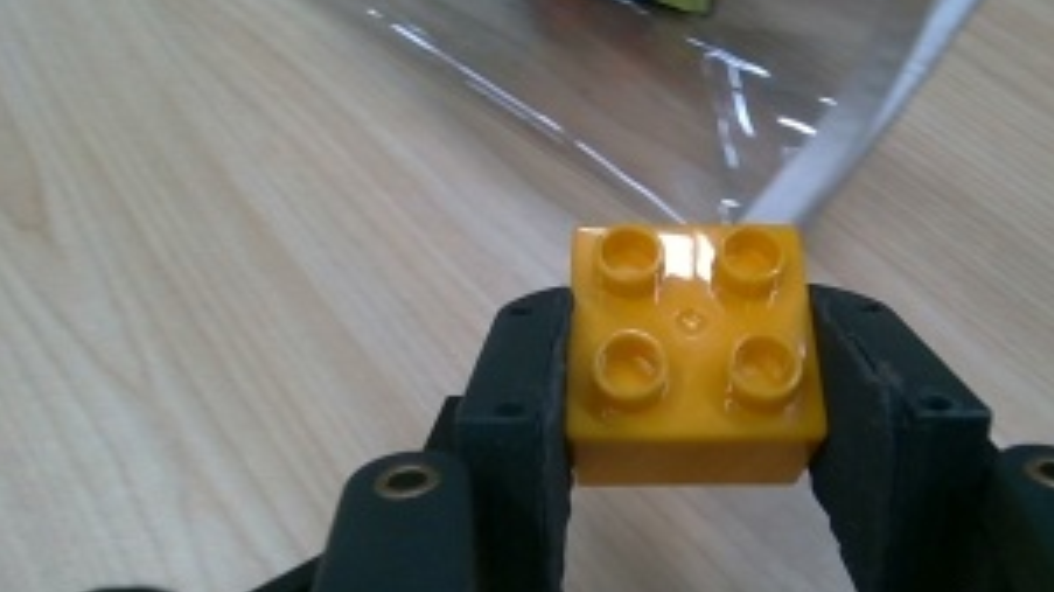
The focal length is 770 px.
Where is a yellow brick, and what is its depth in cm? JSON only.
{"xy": [691, 376], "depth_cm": 8.1}
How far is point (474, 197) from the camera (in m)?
0.180
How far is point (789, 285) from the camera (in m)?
0.088
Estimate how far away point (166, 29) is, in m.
0.203
